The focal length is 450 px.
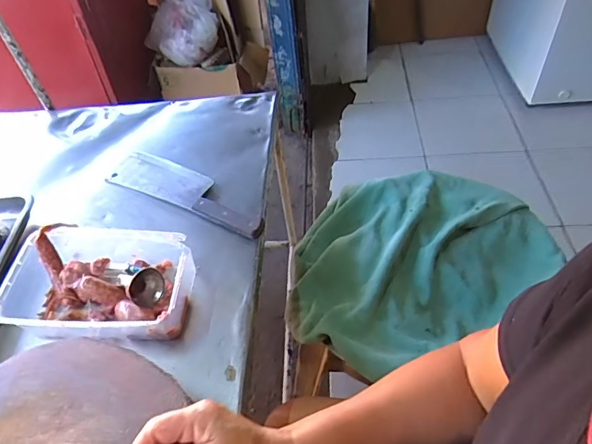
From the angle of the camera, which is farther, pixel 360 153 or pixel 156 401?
pixel 360 153

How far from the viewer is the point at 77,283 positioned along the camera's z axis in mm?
654

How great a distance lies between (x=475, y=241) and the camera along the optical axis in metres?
0.793

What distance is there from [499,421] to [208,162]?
669mm

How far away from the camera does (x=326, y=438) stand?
384mm

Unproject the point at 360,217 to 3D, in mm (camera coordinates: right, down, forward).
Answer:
(122, -8, 858)

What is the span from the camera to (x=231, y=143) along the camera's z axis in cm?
89.8

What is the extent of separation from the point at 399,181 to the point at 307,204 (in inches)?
33.61

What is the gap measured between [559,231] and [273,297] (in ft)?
3.096

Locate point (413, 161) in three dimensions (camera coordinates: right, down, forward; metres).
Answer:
(0.449, -0.232, 1.725)

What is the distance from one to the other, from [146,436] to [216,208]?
1.425ft

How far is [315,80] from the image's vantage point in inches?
75.23

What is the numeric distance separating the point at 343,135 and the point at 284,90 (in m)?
0.297

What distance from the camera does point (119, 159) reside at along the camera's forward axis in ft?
2.926

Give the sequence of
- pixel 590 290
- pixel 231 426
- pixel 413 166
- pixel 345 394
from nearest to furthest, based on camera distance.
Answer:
pixel 590 290
pixel 231 426
pixel 345 394
pixel 413 166

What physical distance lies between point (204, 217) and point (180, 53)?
1.158m

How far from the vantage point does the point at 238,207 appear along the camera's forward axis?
29.75 inches

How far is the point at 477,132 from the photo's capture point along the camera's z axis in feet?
5.836

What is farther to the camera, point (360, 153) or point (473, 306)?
point (360, 153)

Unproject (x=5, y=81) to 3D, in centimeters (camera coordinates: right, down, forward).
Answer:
(-99.3, -48.0, 154.5)

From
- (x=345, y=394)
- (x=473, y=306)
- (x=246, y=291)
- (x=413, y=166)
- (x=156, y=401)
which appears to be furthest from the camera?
(x=413, y=166)

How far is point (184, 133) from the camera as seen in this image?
91.8 centimetres

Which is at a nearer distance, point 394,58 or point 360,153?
point 360,153
